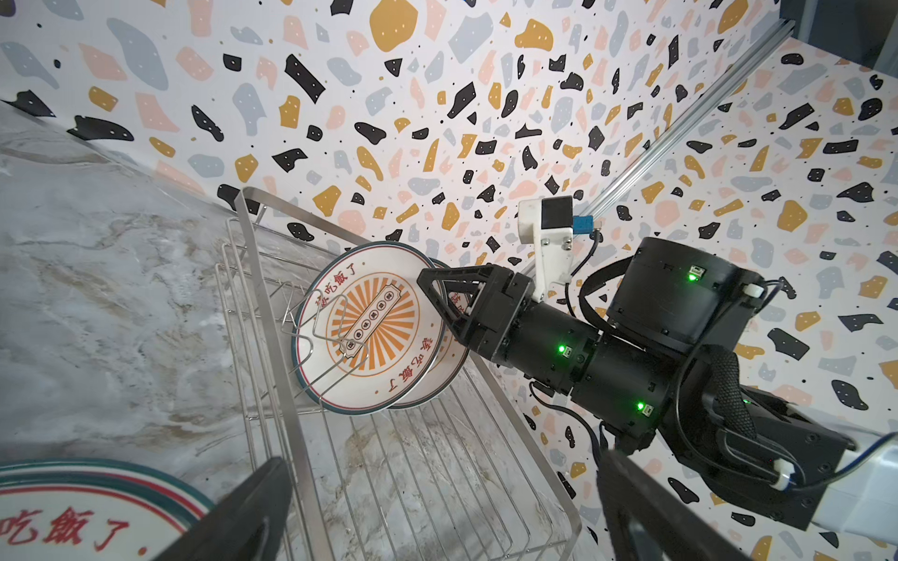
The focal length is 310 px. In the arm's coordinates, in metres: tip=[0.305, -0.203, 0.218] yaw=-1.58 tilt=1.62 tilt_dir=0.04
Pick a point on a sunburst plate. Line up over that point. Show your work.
Sunburst plate: at (73, 514)
Where the gripper would land: below the picture
Offset right in the picture ~ -0.087 m
Offset up in the picture ~ 0.040 m
Picture right, in the arm's axes = (cos(yaw), sin(yaw)) = (cos(-1.58), sin(-1.58)) = (-0.009, -1.000)
Picture up, in the arm's axes = (-sin(yaw), cos(yaw)) = (1.000, -0.009)
Move = offset right * picture right + offset up * picture up = -0.087 * (-0.009, -1.000) + 0.040 * (1.000, -0.009) = (0.041, 0.087) m
Target = tip + move = (0.305, -0.203) + (0.041, 0.087) = (0.346, -0.116) m
Length of the move = sqrt(0.041**2 + 0.087**2) = 0.096 m
Lined up to begin with (within 0.02 m)? 0.096 >= 0.02, so no
